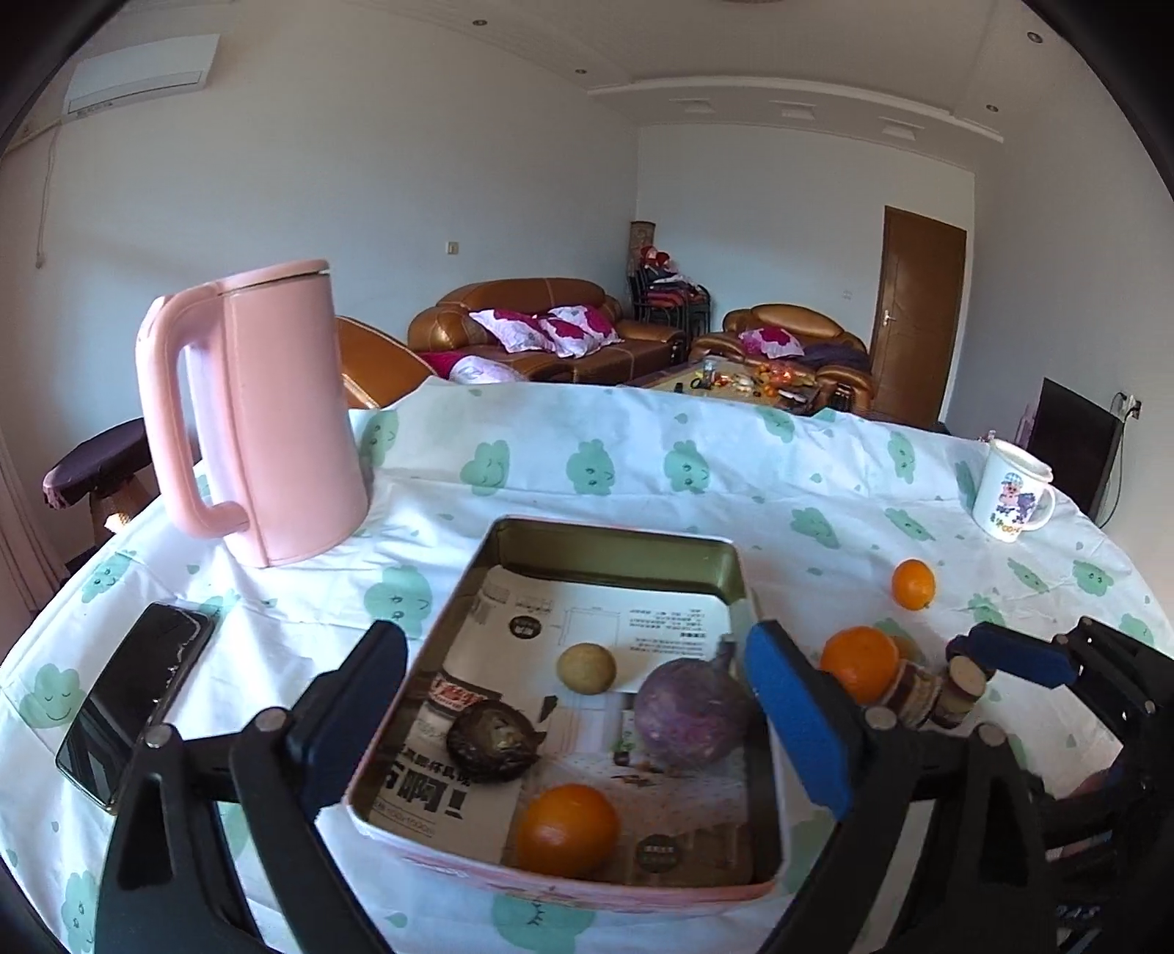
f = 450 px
To get the paper-lined metal tray at (616, 535) over to the dark brown fruit at (489, 740), would it have to move closer to the camera or farther from the camera? Answer: closer
Toward the dark brown fruit at (489, 740), does the paper-lined metal tray at (616, 535) need to move up or down in the image? Answer: down
Centring the pink kettle horizontally in the frame: does it need to travel right or left? Answer: right
i want the small tan fruit at (585, 666) where the dark brown fruit at (489, 740) is. how far left/right, up/down and forward/back in camera terms? Answer in centimeters. Answer: 3.9 cm to the left / 1.9 cm down / 4.0 cm back
For a robot that picked up the dark brown fruit at (489, 740), which way would it carry it to reach the purple fruit at (692, 722), left or right in the frame? Answer: right
To bring the pink kettle to the paper-lined metal tray at (616, 535), should the robot move it toward the left or the right side of the image? Answer: right
To drag the pink kettle across to the dark brown fruit at (489, 740), does it go up or down in the image? Answer: down
